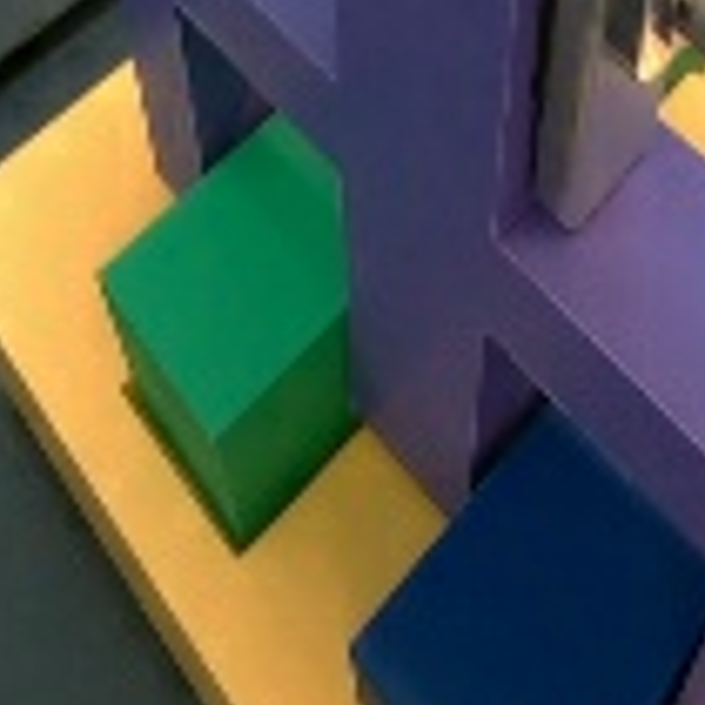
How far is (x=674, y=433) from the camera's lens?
5.07 inches

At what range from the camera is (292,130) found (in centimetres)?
20.4

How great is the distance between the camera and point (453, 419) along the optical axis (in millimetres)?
176

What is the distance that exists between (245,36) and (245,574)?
7.5 cm

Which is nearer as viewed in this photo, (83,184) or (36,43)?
(83,184)

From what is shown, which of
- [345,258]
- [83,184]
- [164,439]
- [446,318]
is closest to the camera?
[446,318]

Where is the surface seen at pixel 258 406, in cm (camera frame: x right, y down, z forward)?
(-1.6, 0.7, 18.3)

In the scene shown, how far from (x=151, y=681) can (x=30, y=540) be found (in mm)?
44

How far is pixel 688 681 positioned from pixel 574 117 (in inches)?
2.81

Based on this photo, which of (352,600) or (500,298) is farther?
(352,600)

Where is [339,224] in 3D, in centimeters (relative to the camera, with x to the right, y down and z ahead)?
(-0.2, -1.8, 19.4)

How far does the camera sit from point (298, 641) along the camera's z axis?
0.632 feet

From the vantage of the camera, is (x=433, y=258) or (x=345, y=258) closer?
(x=433, y=258)

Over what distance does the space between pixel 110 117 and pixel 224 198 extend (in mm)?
66

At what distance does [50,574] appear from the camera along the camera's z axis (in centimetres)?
26.1

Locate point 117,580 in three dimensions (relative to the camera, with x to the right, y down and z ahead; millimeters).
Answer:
(-56, 41, 258)

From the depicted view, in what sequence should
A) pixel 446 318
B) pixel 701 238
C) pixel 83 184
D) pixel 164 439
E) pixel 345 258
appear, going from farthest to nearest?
pixel 83 184
pixel 164 439
pixel 345 258
pixel 446 318
pixel 701 238

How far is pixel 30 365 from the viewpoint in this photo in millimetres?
223

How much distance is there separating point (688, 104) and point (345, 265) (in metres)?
0.127

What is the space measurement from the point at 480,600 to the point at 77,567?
0.428ft

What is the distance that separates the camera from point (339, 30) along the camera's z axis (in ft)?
0.475

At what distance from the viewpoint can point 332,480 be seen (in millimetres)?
206

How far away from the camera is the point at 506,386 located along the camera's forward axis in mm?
174
